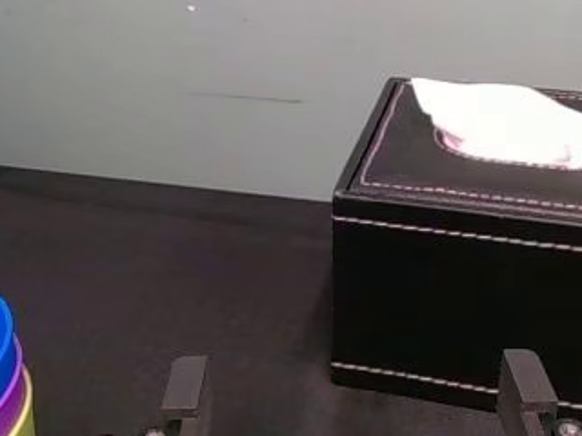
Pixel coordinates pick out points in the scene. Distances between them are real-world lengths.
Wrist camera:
Work out how far the point at x=275, y=182 is from the point at x=213, y=108. Reply in plain English.
Around 102mm, point to point.
Estimate the distance that separates the point at x=424, y=229 and the point at x=262, y=393. Reply in plain English.
They're about 106mm apart.
camera to the point at x=213, y=108 distance pls
Reply in plain English.
Estimated at 733mm.
